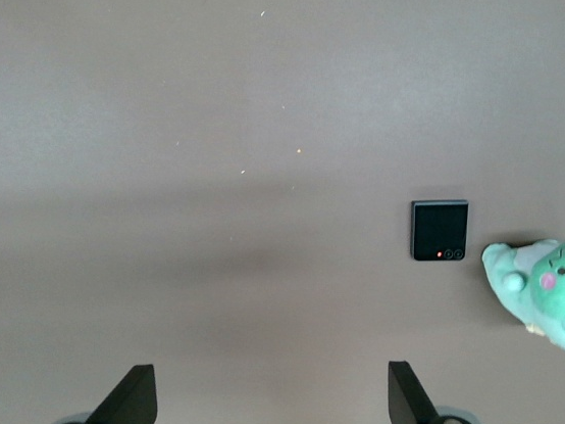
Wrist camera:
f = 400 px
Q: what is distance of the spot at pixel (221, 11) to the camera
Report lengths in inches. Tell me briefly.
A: 20.2 inches.
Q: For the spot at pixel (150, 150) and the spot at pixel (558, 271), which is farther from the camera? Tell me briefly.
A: The farther one is the spot at pixel (150, 150).
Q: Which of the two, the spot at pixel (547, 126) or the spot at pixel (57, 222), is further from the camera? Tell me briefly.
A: The spot at pixel (57, 222) sits farther back.
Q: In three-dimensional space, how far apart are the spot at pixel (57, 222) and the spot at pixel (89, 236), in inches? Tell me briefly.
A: Roughly 2.0 inches.
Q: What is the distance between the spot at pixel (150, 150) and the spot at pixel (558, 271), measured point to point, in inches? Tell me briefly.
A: That's roughly 20.3 inches.
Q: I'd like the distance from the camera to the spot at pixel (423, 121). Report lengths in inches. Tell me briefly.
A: About 20.1 inches.
